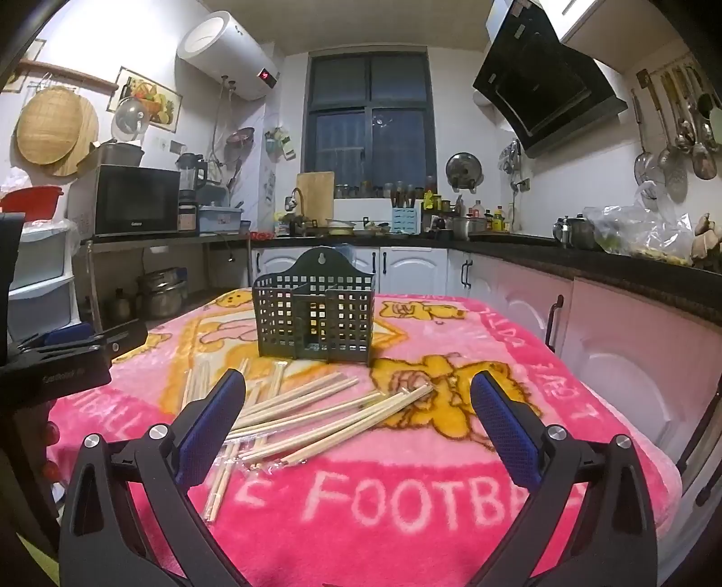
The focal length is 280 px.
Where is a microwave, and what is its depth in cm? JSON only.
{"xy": [151, 204], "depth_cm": 80.7}
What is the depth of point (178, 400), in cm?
26.1
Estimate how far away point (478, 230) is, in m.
1.53
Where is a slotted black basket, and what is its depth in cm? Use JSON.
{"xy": [292, 323], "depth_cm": 39.0}
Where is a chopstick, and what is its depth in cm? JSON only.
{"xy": [332, 441], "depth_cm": 22.2}
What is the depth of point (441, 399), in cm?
29.2
